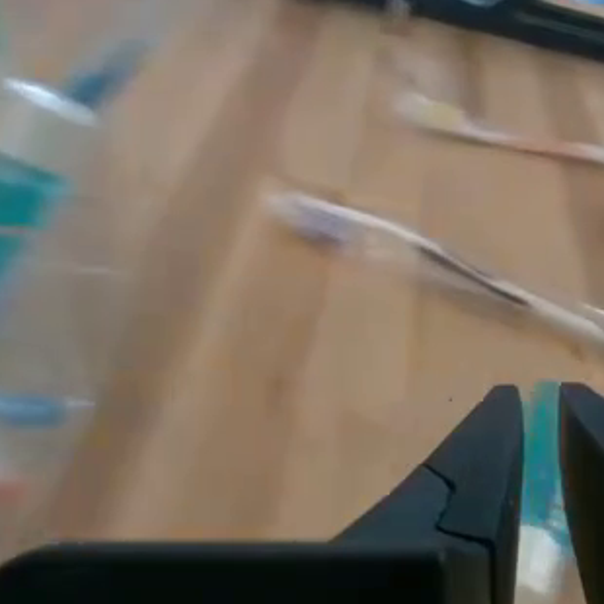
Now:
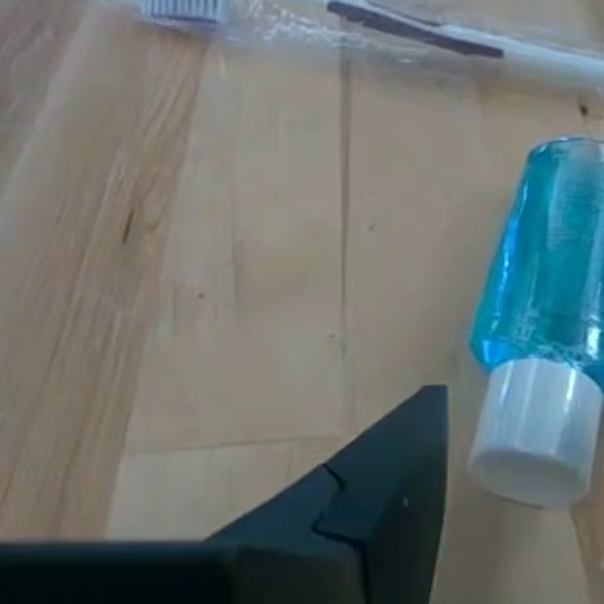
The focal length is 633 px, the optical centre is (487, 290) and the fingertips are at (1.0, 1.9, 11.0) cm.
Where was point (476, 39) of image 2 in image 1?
[513, 293]
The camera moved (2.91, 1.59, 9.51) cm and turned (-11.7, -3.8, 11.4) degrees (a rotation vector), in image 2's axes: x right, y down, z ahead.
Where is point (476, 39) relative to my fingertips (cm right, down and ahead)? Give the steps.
In image 1: (513, 293)
Lens distortion: small
Without the rotation = (513, 293) rotated by (11.7, 3.8, -11.4) degrees = (543, 153)
Parallax in y = 153 − 39 = 114 px
Pixels from centre = 153 − 290 = -137 px
Depth = (focal length × move down − pixels from centre × move ahead) / parallax = (633 × 1.59 − (-137) × 9.51) / 114 = (1006.47 − (-1302.87)) / 114 = 2309.34 / 114 = 20.3 cm
Right of the camera = (x − centre x) × depth / focal length = (476 − 487) × 20.3 / 633 = -0.4 cm
Down from the camera = (y − centre y) × depth / focal length = (39 − 290) × 20.3 / 633 = -8.0 cm
Offset = (right, down, depth) − fingertips = (-0.4, -8.0, 20.3) − (1.0, 1.9, 11.0) = (-1.4, -9.9, 9.3) cm
Between the fingers? no
